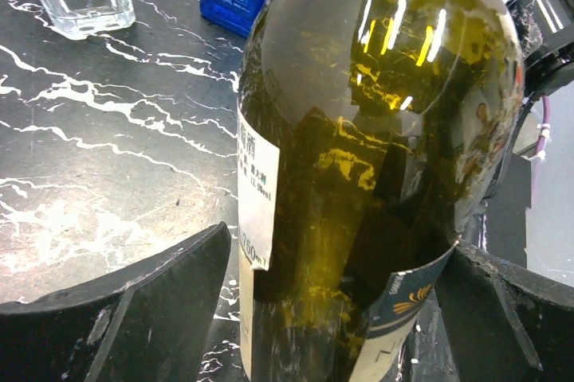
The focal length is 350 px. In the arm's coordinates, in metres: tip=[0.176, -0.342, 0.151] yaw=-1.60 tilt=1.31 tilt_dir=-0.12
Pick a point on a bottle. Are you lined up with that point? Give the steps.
Bottle: pixel (381, 91)
Going straight down, the gripper lands at: (326, 235)
Error right in the image: about -0.019 m (measured in the arm's xy plane; from this camera angle, the point appears right of the landing spot)
Error up in the image: about -0.001 m
Image right, in the arm's axes = (cos(yaw), sin(yaw)) = (cos(-1.60), sin(-1.60)) = (-0.029, -1.000)
Image up, in the arm's axes = (-sin(yaw), cos(yaw)) = (1.000, -0.029)
Move = error right * image right + error up * image up = -0.019 * (-0.029, -1.000) + (-0.001) * (1.000, -0.029) = (0.000, 0.019) m
New position = tip + move = (0.176, -0.342) + (0.000, 0.019) = (0.176, -0.323) m
Distance to move = sqrt(0.000^2 + 0.019^2) = 0.019 m
Lined up (within 0.02 m)? 0.019 < 0.02, so yes
